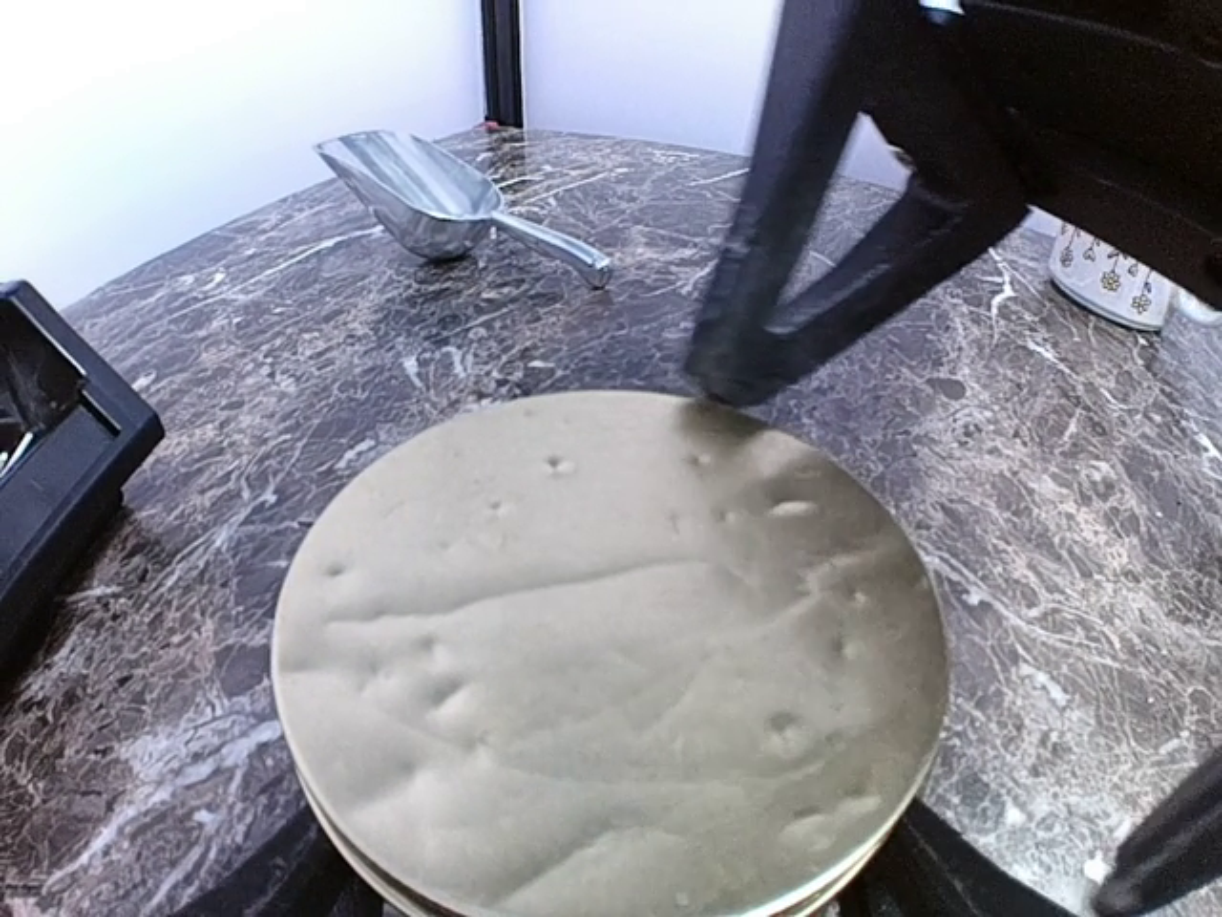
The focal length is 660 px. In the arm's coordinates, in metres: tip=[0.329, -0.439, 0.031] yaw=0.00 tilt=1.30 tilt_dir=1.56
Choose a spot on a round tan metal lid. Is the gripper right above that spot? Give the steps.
Round tan metal lid: at (608, 650)
Where the gripper would land: (611, 808)
Offset right in the picture ≈ -0.001 m
Offset up in the picture ≈ 0.003 m
Picture right, in the arm's axes = (cos(yaw), sin(yaw)) = (cos(0.00), sin(0.00)) = (1.000, 0.000)
Picture up, in the arm's axes = (-sin(yaw), cos(yaw)) = (0.000, 1.000)
Move = offset right × picture right + offset up × picture up = -0.001 × (1.000, 0.000) + 0.003 × (0.000, 1.000) = (-0.001, 0.003) m
Target = tip + move = (0.329, -0.439) + (-0.001, 0.003) = (0.328, -0.436) m
Length of the move = √((-0.001)² + 0.003²) = 0.003 m
Lined up (within 0.02 m)? 0.003 < 0.02, so yes
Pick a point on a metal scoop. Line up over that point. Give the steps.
Metal scoop: at (440, 205)
Where the gripper would land: (611, 808)
Offset right in the picture ≈ -0.079 m
Offset up in the picture ≈ 0.282 m
Picture right, in the arm's axes = (cos(yaw), sin(yaw)) = (cos(0.00), sin(0.00)) = (1.000, 0.000)
Picture up, in the arm's axes = (-sin(yaw), cos(yaw)) = (0.000, 1.000)
Move = offset right × picture right + offset up × picture up = -0.079 × (1.000, 0.000) + 0.282 × (0.000, 1.000) = (-0.079, 0.282) m
Target = tip + move = (0.329, -0.439) + (-0.079, 0.282) = (0.250, -0.157) m
Length of the move = √((-0.079)² + 0.282²) = 0.293 m
Lined up to begin with (within 0.02 m)? 0.293 ≥ 0.02, so no
